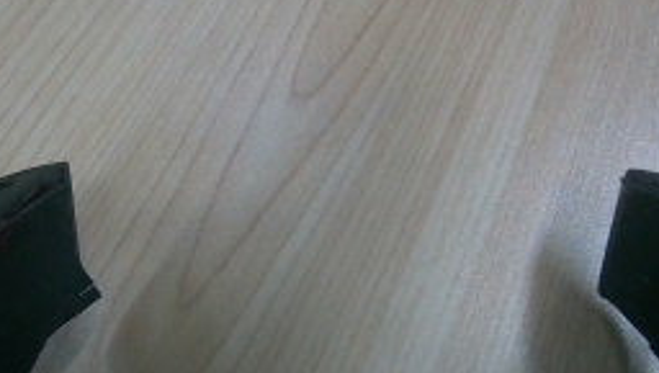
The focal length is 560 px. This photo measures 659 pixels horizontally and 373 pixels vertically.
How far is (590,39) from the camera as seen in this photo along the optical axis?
12.6cm

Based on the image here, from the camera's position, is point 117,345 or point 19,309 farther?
point 117,345

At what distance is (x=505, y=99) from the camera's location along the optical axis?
0.120m

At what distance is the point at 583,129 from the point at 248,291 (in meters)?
0.074

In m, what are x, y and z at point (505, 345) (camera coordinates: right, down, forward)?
(0.030, 0.027, 0.099)

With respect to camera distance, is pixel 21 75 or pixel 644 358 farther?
pixel 21 75

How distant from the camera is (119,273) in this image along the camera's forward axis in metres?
0.106

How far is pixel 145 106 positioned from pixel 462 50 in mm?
72

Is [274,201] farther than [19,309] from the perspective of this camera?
Yes

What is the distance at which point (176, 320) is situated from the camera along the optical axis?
102 mm

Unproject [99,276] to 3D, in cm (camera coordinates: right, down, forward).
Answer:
(-4.5, 1.8, 10.6)

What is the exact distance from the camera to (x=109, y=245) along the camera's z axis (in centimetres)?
10.8

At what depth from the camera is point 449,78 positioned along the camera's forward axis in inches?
4.81

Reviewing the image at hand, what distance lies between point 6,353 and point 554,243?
9.1 centimetres

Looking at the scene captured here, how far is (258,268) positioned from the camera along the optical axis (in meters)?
0.105

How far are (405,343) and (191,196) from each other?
0.050m

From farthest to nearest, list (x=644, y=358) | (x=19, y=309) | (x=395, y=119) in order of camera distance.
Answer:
(x=395, y=119) → (x=644, y=358) → (x=19, y=309)

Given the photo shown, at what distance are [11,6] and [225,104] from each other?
0.068m

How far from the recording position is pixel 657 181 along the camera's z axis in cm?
8.1

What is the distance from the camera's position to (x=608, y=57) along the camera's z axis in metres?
0.123

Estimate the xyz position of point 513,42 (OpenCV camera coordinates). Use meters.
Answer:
(0.041, -0.032, 0.126)

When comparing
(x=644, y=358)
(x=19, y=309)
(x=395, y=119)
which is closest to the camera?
(x=19, y=309)

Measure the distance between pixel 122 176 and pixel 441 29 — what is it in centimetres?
7.8
